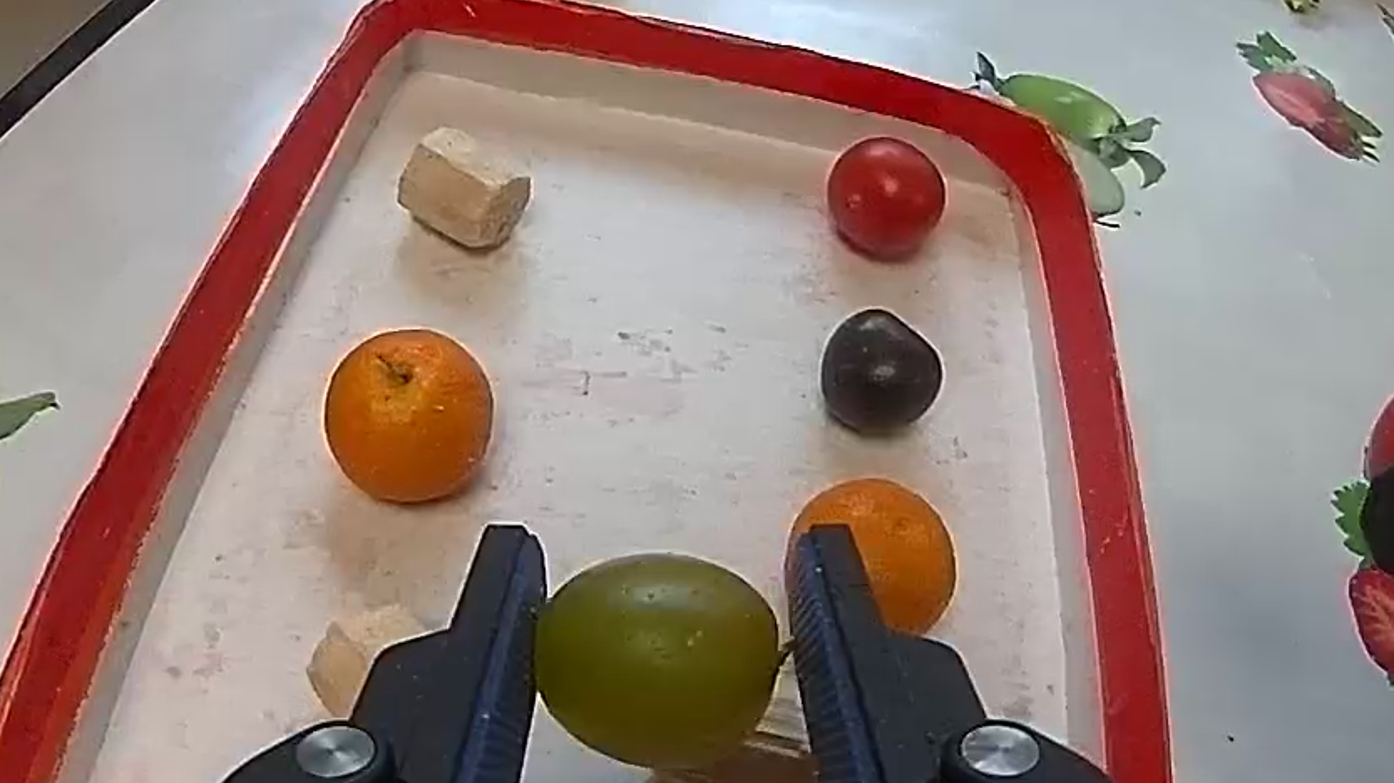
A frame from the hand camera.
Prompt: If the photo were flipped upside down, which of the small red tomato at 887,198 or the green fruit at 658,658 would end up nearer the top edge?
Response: the green fruit

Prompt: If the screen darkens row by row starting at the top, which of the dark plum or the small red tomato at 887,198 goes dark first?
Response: the small red tomato

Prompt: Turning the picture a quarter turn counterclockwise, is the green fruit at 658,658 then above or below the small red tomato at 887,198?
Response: below

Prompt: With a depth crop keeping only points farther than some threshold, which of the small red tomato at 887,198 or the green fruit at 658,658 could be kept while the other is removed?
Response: the small red tomato

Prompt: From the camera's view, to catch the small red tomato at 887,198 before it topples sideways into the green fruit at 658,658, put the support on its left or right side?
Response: left

